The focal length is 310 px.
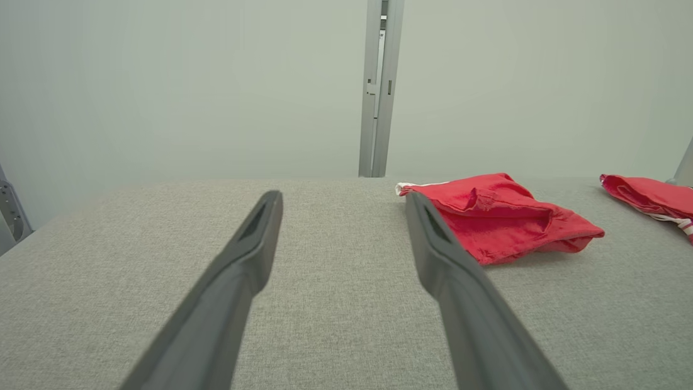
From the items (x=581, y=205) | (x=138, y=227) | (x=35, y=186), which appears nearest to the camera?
(x=138, y=227)

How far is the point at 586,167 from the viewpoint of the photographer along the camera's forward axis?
3.070 ft

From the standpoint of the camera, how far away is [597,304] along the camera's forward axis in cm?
29.9

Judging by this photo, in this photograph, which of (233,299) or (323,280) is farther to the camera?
(323,280)

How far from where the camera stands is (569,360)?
25.1 cm

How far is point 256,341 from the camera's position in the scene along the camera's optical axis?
0.815ft

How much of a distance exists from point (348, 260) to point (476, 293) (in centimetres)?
26.4

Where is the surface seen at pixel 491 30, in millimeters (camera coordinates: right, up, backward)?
(349, 396, -730)

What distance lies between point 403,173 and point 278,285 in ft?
2.093

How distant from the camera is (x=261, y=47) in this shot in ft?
2.296

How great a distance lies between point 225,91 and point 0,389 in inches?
26.53

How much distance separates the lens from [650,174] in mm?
969

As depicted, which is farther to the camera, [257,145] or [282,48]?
[257,145]

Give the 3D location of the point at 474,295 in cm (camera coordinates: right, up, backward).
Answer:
(3.1, -2.4, -7.5)

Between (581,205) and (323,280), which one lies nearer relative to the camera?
(323,280)

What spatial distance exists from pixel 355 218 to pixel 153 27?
0.662 meters

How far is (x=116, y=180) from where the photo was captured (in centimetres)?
81.4

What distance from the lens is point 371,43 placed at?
719 millimetres

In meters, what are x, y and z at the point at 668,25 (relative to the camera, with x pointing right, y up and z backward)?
(0.828, 0.434, -0.758)

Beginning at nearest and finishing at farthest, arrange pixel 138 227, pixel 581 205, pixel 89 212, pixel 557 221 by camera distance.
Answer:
pixel 557 221 < pixel 138 227 < pixel 89 212 < pixel 581 205

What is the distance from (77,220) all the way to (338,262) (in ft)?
1.248

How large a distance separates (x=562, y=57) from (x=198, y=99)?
92.7 centimetres

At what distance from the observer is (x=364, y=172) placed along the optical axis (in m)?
0.870
